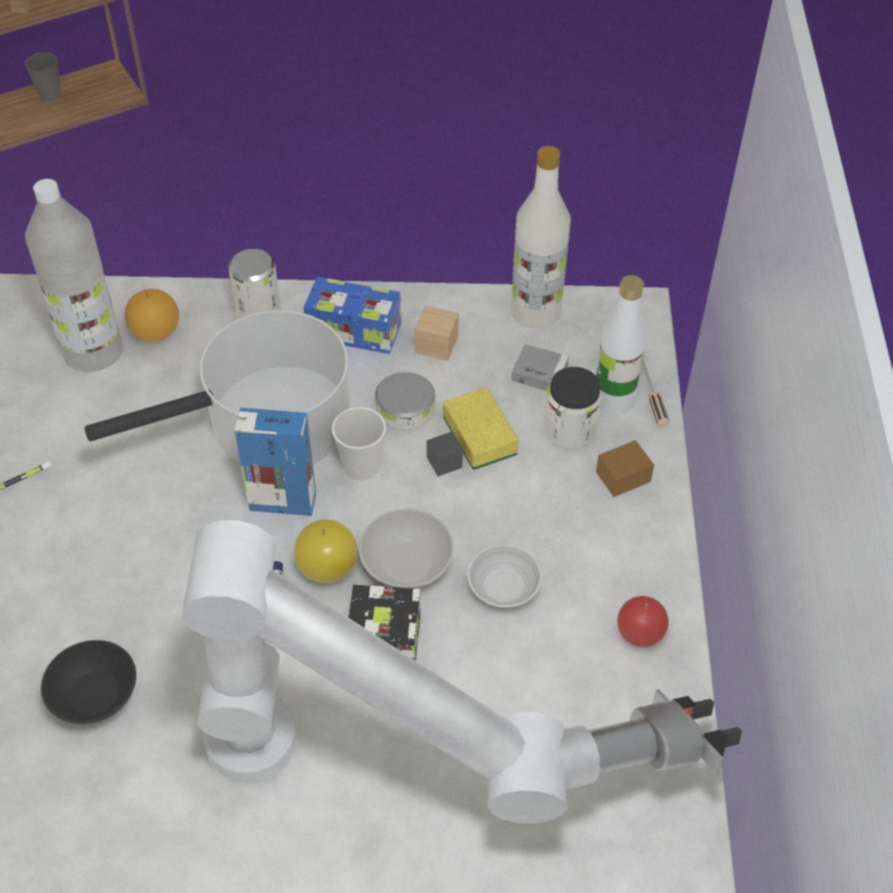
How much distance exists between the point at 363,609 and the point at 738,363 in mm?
637

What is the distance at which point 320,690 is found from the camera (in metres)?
1.644

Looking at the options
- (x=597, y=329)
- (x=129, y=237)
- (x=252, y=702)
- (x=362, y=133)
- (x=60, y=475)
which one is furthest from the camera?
(x=362, y=133)

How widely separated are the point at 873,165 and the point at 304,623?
2532 mm

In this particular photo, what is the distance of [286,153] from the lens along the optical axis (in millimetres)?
3382

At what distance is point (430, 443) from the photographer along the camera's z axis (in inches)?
72.41

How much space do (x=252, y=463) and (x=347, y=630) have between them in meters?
0.451

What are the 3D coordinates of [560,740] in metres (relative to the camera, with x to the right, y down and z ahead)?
(0.119, 0.307, 1.409)

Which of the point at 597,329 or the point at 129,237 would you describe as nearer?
the point at 597,329

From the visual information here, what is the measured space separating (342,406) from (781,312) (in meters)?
0.598

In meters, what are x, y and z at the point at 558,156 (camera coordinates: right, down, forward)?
(0.151, -0.389, 1.812)

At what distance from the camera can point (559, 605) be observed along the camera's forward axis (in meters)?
1.722

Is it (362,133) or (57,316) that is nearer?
(57,316)

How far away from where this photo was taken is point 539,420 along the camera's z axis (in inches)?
75.40

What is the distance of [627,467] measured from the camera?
181.4cm

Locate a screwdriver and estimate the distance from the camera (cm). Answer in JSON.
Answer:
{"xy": [656, 402], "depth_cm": 191.5}

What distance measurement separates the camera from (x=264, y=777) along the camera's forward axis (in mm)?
1562

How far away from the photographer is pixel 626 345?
1.811m
